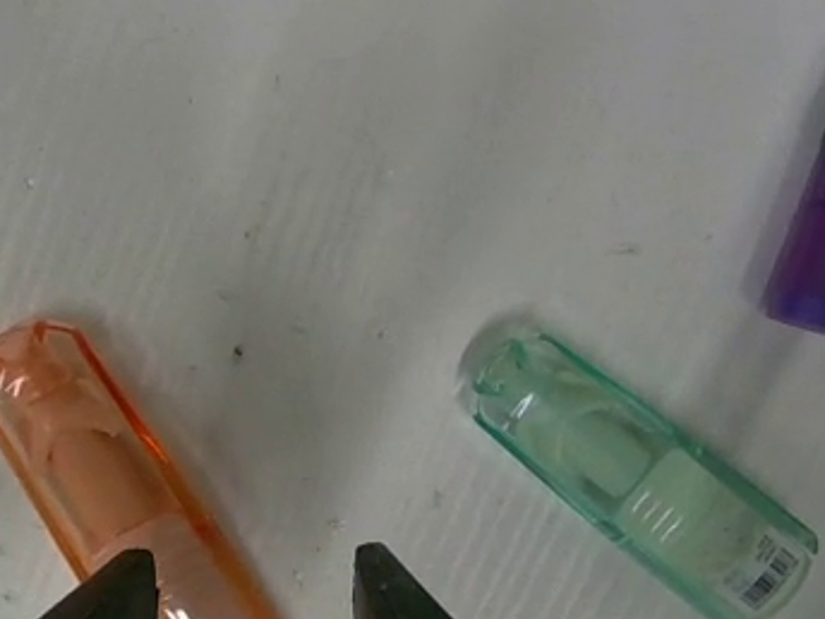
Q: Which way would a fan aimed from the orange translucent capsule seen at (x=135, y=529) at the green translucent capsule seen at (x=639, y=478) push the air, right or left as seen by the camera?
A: right
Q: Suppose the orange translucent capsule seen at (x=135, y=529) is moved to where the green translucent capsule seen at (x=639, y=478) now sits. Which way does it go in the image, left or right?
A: right
